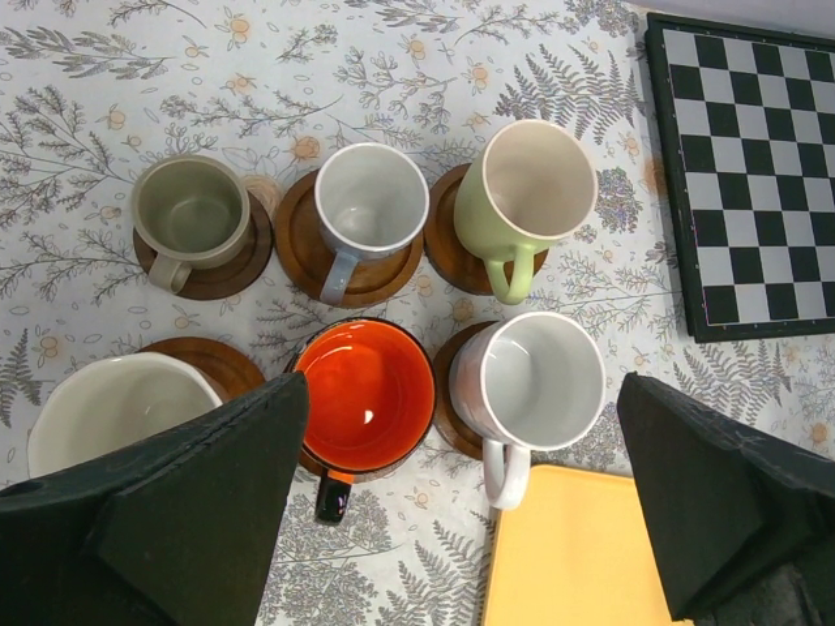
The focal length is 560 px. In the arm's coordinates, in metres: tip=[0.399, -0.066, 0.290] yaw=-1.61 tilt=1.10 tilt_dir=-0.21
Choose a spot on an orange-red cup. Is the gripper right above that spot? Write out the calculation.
Orange-red cup: at (363, 361)
Where the gripper would land: (349, 417)
Error right in the image ≈ 0.008 m
Error up in the image ≈ 0.038 m
Image right, in the arm's axes = (cos(yaw), sin(yaw)) = (cos(-1.61), sin(-1.61)) = (-0.039, -0.999)
Image up, in the arm's axes = (-sin(yaw), cos(yaw)) = (0.999, -0.039)
Move = error right · image right + error up · image up = 0.008 · (-0.039, -0.999) + 0.038 · (0.999, -0.039) = (0.038, -0.009) m
Target = tip + move = (0.399, -0.066) + (0.038, -0.009) = (0.437, -0.075) m
Distance to move = √(0.038² + (-0.009)²) = 0.039 m
Lined up (within 0.02 m)? 0.039 ≥ 0.02, so no
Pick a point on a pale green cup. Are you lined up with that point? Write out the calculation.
Pale green cup: at (527, 194)
Where the gripper would land: (349, 417)
Error right in the image ≈ 0.122 m
Error up in the image ≈ 0.168 m
Image right, in the arm's axes = (cos(yaw), sin(yaw)) = (cos(-1.61), sin(-1.61)) = (-0.039, -0.999)
Image up, in the arm's axes = (-sin(yaw), cos(yaw)) = (0.999, -0.039)
Move = error right · image right + error up · image up = 0.122 · (-0.039, -0.999) + 0.168 · (0.999, -0.039) = (0.163, -0.128) m
Target = tip + move = (0.399, -0.066) + (0.163, -0.128) = (0.562, -0.194) m
Distance to move = √(0.163² + (-0.128)²) = 0.207 m
Lined up (within 0.02 m)? 0.207 ≥ 0.02, so no
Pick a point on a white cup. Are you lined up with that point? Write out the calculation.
White cup: at (527, 372)
Where the gripper would land: (349, 417)
Error right in the image ≈ 0.138 m
Error up in the image ≈ 0.036 m
Image right, in the arm's axes = (cos(yaw), sin(yaw)) = (cos(-1.61), sin(-1.61)) = (-0.039, -0.999)
Image up, in the arm's axes = (-sin(yaw), cos(yaw)) = (0.999, -0.039)
Move = error right · image right + error up · image up = 0.138 · (-0.039, -0.999) + 0.036 · (0.999, -0.039) = (0.031, -0.139) m
Target = tip + move = (0.399, -0.066) + (0.031, -0.139) = (0.430, -0.205) m
Distance to move = √(0.031² + (-0.139)²) = 0.142 m
Lined up (within 0.02 m)? 0.142 ≥ 0.02, so no
